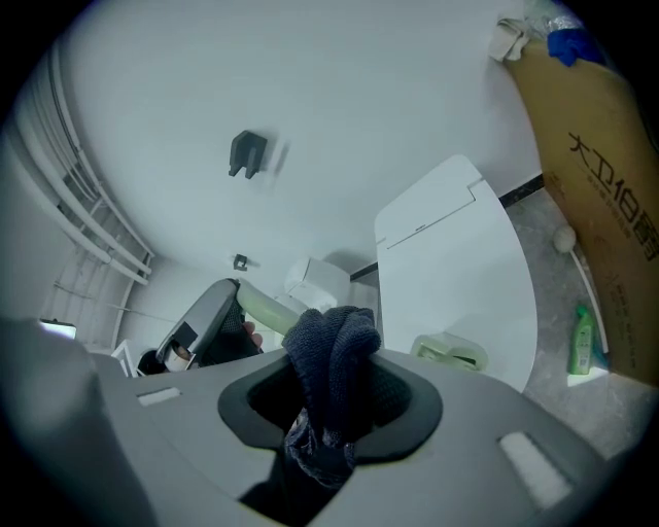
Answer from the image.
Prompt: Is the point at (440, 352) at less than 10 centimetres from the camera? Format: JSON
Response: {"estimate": false}

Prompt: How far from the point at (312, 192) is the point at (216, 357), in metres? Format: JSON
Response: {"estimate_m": 0.741}

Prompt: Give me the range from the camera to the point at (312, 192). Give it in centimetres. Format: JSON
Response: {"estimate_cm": 70.5}

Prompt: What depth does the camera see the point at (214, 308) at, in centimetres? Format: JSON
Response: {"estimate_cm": 12.0}

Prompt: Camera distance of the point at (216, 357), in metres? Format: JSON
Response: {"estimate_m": 0.123}

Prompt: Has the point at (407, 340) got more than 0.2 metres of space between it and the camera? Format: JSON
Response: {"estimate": true}

